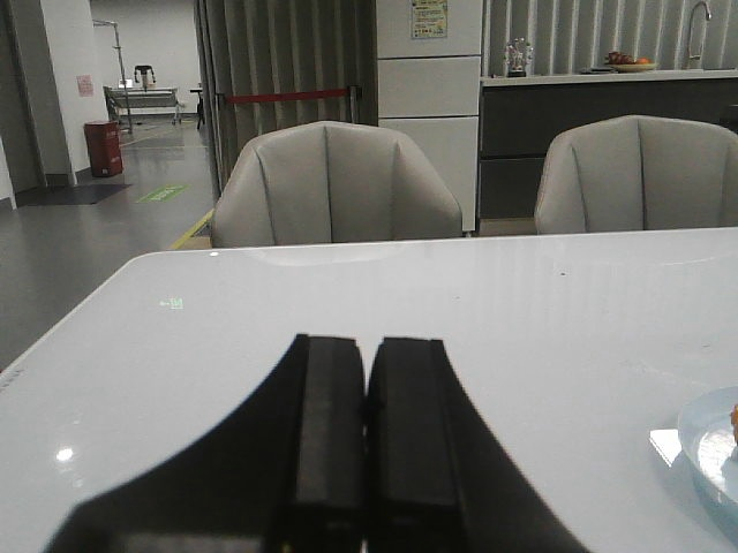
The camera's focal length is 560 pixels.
1. Report the depth value at pixel (178, 254).
36.1 in
2. What's the camera depth reading for pixel (451, 258)?
33.2 in
3. How far away does pixel (490, 372) sit from the point where this was shot?
20.6 in
4. please estimate depth for pixel (148, 313)
27.2 in
5. Camera-to-pixel (347, 287) range?
29.5 in
